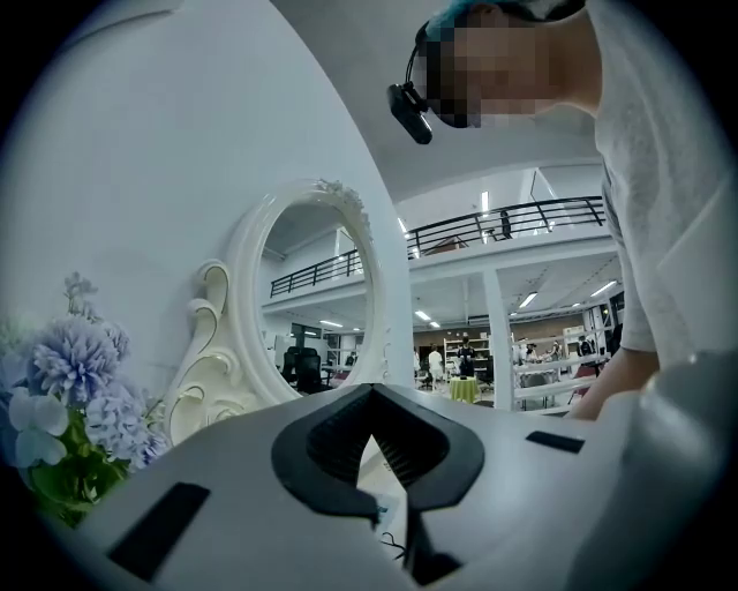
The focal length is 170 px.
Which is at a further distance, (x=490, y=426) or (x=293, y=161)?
(x=293, y=161)

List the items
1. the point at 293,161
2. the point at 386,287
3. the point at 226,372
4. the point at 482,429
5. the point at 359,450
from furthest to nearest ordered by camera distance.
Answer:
1. the point at 386,287
2. the point at 293,161
3. the point at 226,372
4. the point at 359,450
5. the point at 482,429

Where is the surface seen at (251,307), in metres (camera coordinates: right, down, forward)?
(-0.190, 0.018, 0.251)

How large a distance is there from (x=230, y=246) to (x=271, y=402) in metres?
0.280

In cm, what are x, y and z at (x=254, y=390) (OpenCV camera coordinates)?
(-19.2, 15.8, 23.9)

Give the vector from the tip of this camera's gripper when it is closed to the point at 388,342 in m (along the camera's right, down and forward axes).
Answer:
(0.070, 0.130, 0.570)

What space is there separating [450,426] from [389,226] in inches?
37.11

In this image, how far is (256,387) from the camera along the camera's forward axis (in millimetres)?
244

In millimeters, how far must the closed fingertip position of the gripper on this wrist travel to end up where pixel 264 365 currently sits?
245

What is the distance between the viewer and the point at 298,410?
0.071 metres

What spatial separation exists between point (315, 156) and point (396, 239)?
0.673m

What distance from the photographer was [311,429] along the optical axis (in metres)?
0.057

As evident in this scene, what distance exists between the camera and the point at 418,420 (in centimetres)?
6.6

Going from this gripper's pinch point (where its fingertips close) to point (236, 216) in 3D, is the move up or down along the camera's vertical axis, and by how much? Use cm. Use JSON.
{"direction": "up", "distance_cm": 19.1}

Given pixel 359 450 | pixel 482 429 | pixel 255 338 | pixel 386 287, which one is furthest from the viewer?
pixel 386 287

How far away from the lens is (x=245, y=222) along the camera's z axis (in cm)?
24.9

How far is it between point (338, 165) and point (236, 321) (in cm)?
55.1

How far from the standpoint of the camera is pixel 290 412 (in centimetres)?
6.9

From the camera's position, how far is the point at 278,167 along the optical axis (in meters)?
0.306

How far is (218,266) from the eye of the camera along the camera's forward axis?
0.206m

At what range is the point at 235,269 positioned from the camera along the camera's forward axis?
229 millimetres

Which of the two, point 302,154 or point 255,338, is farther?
point 302,154

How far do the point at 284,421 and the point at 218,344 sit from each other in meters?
0.229

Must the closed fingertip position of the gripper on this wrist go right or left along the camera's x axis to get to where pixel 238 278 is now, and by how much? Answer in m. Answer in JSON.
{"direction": "left", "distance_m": 0.211}

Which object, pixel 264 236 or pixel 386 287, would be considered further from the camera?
pixel 386 287

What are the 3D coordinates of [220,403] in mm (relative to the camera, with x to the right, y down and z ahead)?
(-214, 155, 182)

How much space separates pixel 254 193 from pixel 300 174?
14.4 cm
